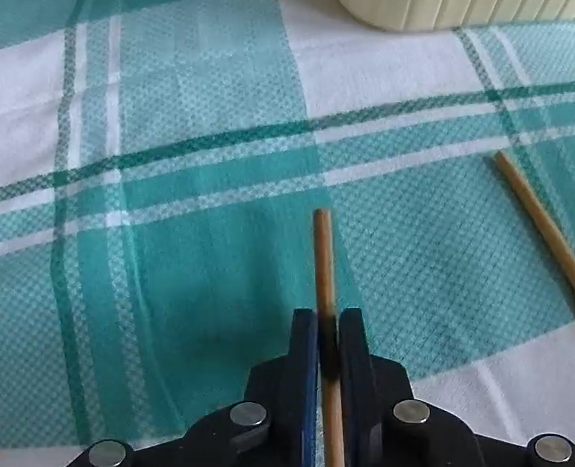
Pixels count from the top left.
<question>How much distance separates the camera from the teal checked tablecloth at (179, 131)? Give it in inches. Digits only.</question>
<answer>6.5</answer>
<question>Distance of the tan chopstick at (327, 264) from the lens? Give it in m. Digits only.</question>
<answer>0.137</answer>
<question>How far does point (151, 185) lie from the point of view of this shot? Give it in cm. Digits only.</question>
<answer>15.6</answer>
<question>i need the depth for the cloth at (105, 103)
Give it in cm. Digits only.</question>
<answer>16.9</answer>
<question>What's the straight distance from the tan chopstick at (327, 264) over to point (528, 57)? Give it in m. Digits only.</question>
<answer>0.142</answer>
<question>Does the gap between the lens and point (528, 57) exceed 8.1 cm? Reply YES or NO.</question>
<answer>YES</answer>
